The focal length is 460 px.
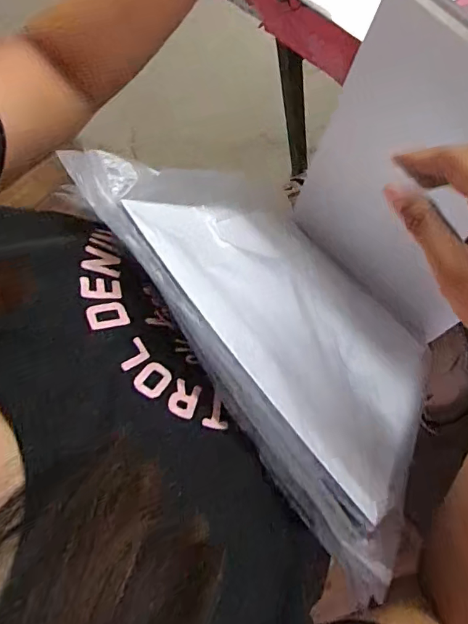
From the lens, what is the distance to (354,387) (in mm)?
382

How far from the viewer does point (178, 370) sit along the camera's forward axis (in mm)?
322

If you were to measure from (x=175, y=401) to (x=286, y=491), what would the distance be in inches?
3.21

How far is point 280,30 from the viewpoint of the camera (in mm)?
492

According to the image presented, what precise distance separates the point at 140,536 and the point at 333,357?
213mm

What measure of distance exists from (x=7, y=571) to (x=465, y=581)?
251 millimetres

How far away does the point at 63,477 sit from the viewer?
0.235 meters

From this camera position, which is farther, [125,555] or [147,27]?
[147,27]

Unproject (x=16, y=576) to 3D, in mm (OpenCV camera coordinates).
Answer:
(-71, 85, 208)

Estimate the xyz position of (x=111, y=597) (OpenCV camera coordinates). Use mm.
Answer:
(-40, 96, 212)

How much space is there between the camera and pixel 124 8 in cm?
37.8

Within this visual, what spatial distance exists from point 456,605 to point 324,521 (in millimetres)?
101

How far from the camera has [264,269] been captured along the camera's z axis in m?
0.426

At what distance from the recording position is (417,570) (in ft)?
1.078

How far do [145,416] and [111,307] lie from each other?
0.238ft

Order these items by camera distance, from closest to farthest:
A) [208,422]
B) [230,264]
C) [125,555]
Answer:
[125,555]
[208,422]
[230,264]

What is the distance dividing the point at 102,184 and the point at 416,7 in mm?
288

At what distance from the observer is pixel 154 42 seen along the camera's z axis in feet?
1.357

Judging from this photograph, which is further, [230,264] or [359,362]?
[359,362]

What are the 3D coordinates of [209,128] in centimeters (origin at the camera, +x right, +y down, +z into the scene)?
(-7.3, -51.9, 124.9)

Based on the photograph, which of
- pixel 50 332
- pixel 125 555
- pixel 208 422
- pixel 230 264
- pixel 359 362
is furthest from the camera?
pixel 359 362

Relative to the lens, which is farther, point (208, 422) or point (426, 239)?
point (208, 422)

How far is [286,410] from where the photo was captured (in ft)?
0.991
